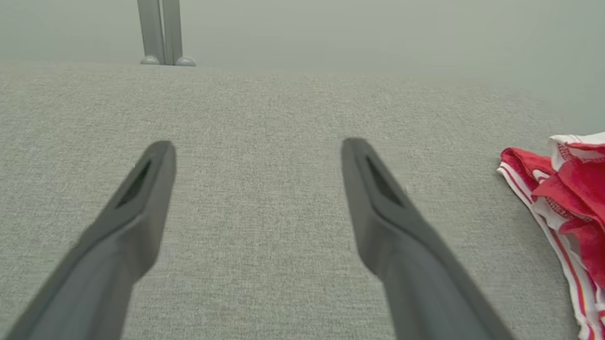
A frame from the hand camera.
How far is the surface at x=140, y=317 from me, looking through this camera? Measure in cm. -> 23.3
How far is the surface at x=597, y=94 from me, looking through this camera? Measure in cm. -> 89.4
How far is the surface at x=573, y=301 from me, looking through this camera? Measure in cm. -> 28.1
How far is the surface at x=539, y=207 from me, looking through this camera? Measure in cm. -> 33.5
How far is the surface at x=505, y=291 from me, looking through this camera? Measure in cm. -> 28.6
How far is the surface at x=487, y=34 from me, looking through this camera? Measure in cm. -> 78.9
